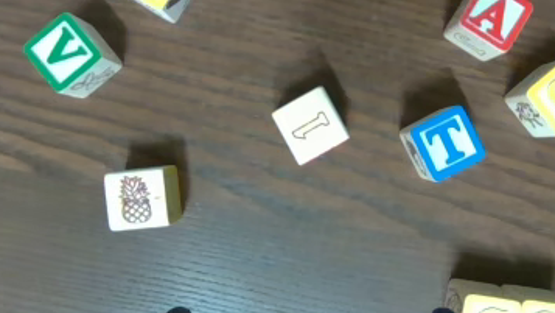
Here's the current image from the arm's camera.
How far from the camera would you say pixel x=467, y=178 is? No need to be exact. about 282 millimetres
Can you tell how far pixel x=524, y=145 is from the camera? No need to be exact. about 280 millimetres
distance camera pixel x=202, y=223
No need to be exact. about 289 millimetres
